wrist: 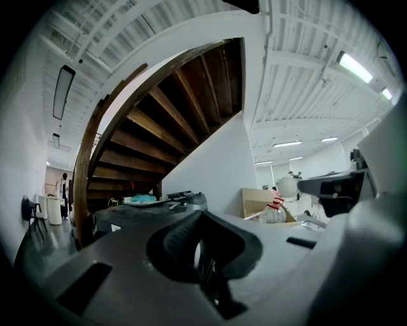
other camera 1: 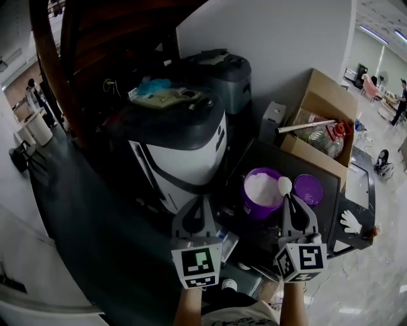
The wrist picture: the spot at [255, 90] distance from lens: 1033 mm
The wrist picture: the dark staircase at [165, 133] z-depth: 1138 mm
